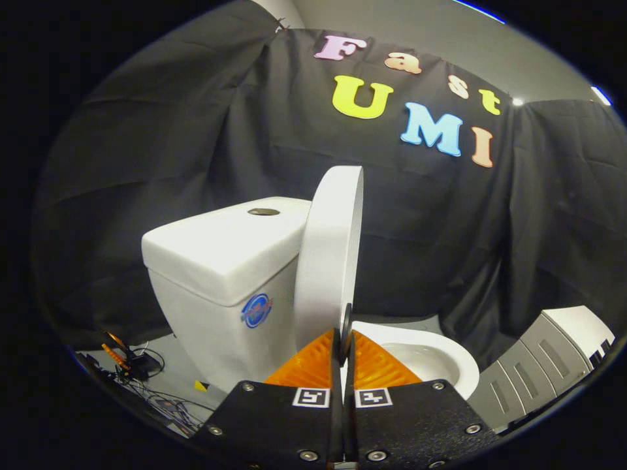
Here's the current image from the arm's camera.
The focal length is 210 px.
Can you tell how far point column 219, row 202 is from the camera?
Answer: 1.002 m
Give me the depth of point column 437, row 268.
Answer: 1.023 m
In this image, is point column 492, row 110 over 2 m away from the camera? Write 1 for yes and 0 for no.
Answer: 0
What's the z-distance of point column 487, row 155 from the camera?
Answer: 0.891 m
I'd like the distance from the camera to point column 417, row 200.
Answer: 0.972 m
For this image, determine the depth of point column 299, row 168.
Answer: 0.982 m
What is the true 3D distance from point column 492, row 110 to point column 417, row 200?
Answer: 1.093 m
